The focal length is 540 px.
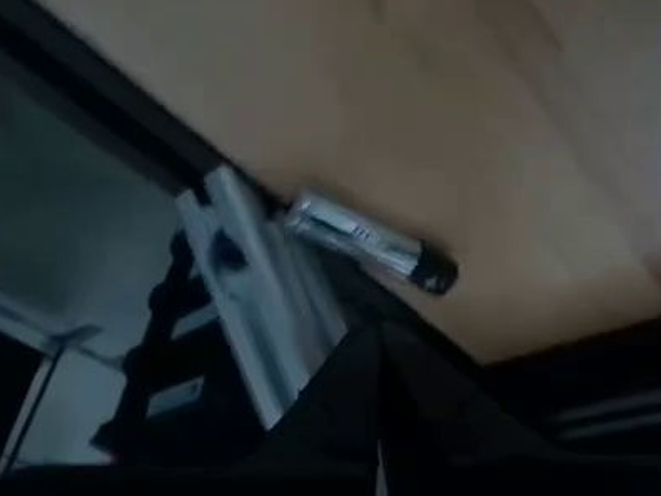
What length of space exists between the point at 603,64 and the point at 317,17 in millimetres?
51

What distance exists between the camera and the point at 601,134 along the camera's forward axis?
0.355ft

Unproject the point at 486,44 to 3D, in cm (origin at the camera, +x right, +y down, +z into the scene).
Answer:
(2.7, -3.6, 9.5)

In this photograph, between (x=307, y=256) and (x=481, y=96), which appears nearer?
(x=481, y=96)

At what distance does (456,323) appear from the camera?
171mm

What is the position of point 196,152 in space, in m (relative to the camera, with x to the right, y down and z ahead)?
(-0.030, -0.021, 0.118)

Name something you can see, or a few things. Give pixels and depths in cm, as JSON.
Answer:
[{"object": "metal bracket", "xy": [229, 271], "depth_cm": 12.1}]

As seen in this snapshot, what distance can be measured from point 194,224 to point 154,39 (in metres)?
0.04

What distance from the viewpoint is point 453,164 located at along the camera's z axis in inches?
4.66

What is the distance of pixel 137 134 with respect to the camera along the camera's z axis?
0.12 meters

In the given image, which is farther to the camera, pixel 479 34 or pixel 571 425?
pixel 571 425

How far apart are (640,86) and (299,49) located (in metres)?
0.06

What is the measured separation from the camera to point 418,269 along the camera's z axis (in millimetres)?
137

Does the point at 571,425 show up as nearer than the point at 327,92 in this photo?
No

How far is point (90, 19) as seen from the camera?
0.10m

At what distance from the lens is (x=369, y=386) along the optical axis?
2.95 inches

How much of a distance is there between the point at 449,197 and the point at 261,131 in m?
0.05

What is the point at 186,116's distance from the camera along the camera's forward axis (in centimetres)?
11.4
